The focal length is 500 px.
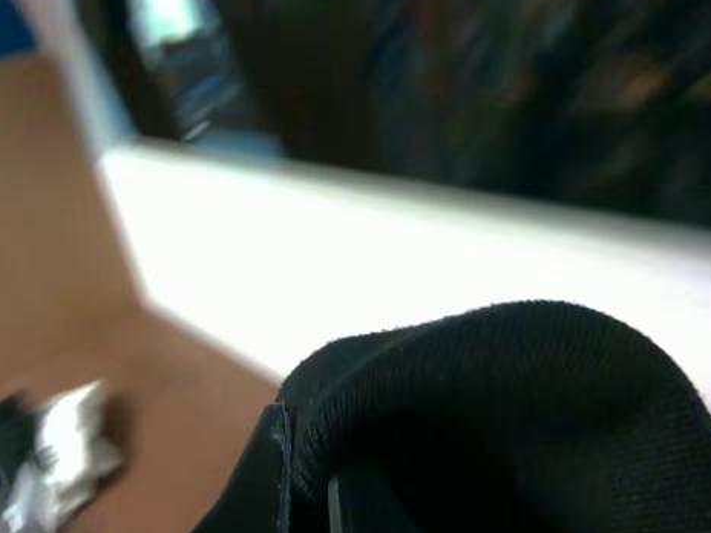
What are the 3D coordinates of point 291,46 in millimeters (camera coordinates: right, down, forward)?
(-79, -270, 601)

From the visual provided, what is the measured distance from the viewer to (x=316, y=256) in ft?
2.16

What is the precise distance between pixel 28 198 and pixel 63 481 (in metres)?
0.54

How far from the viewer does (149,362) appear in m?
0.94

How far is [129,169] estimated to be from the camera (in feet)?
3.01

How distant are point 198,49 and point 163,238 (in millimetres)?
395

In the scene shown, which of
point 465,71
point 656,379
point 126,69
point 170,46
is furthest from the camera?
point 126,69

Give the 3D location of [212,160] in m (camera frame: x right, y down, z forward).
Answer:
(-0.226, -0.168, 0.765)

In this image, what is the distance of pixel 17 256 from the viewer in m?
0.90

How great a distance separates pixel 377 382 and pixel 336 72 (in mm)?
552

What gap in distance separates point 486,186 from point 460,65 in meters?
0.12

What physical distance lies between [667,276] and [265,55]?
1.666 feet

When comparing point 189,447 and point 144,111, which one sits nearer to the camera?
point 189,447

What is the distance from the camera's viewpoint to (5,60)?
2.654 feet

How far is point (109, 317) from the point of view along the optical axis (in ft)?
3.50

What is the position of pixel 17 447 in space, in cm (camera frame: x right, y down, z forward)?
(-46.9, 25.3, 65.0)

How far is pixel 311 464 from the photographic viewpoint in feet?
0.24

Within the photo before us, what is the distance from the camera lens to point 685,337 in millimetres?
406

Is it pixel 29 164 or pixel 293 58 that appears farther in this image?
pixel 29 164

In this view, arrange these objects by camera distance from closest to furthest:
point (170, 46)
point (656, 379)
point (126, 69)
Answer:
point (656, 379) → point (170, 46) → point (126, 69)

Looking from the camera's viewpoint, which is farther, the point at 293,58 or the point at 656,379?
the point at 293,58

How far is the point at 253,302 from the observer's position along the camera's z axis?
83.4cm

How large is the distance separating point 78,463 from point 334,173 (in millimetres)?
523
